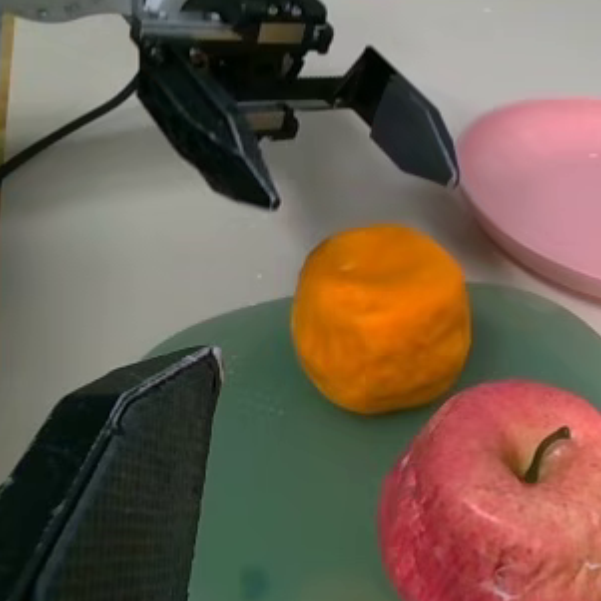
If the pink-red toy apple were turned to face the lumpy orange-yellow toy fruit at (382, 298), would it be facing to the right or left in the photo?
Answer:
left
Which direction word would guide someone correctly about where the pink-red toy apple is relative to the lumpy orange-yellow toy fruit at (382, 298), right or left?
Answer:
right
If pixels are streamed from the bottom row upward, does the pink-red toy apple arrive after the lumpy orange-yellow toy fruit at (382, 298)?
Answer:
no
